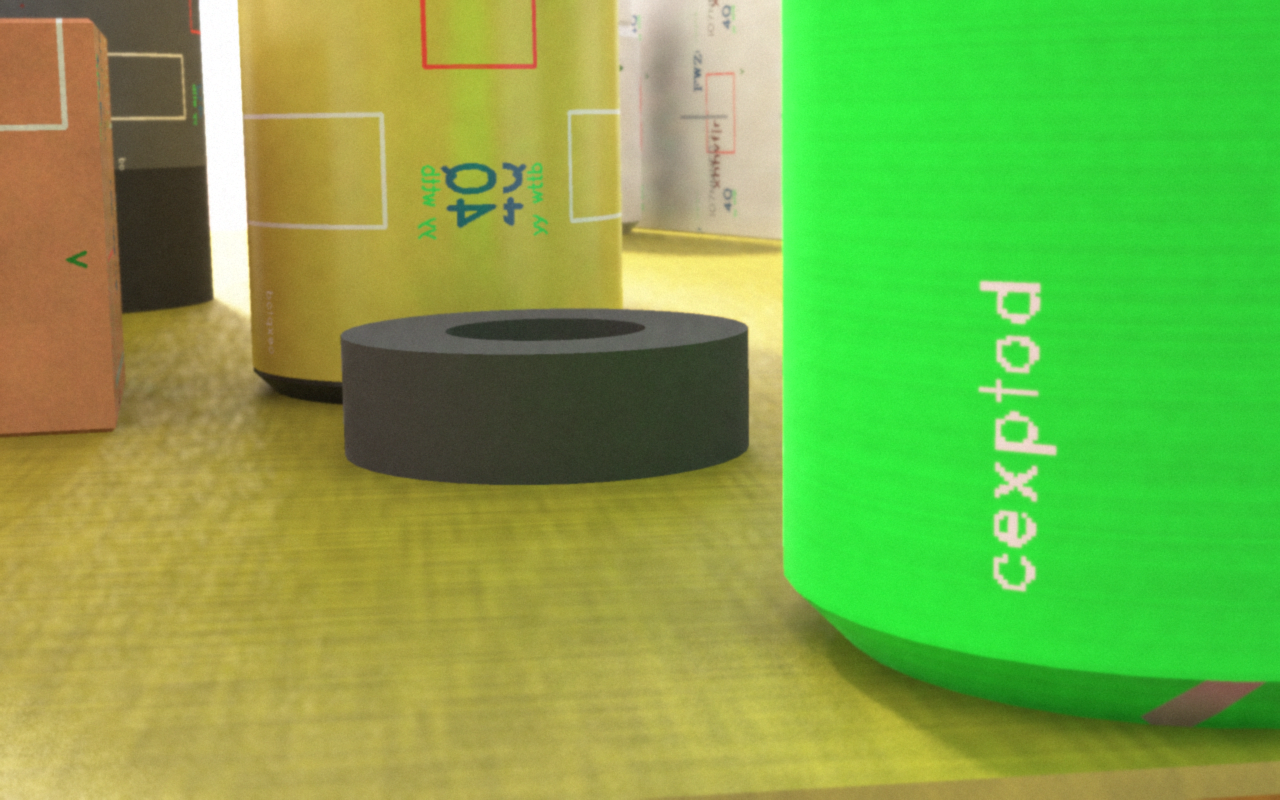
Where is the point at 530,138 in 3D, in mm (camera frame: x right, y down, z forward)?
(-20, -48, 342)

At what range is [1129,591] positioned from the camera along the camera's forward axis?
15.5 cm

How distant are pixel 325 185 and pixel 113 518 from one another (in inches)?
4.11

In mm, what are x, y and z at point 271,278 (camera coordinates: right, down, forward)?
(-69, -23, 353)

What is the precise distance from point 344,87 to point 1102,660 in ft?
0.709

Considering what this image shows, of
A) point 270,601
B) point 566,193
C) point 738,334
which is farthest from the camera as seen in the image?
point 566,193

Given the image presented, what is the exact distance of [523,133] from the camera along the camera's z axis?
1.119ft

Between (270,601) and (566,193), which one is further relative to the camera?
(566,193)

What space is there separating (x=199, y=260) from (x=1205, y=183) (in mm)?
437

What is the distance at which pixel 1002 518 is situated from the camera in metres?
0.159

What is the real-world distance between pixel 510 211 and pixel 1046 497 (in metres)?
0.198

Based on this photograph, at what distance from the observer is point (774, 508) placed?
0.829 feet

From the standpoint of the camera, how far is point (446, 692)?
174mm

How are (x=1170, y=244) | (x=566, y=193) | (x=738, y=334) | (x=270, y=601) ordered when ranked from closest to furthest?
(x=1170, y=244)
(x=270, y=601)
(x=738, y=334)
(x=566, y=193)

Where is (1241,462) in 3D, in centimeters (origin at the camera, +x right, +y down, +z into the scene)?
(4.8, 0.5, 15.1)

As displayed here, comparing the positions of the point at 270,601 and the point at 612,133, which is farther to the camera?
the point at 612,133

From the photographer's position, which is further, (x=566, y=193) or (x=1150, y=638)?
(x=566, y=193)

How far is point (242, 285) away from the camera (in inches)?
24.06

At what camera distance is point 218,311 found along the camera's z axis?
528mm

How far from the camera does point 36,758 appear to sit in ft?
0.516

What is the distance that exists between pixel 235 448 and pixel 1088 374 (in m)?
0.183

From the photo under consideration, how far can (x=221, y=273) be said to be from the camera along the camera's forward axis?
66.1cm

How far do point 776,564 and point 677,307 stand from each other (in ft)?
0.994
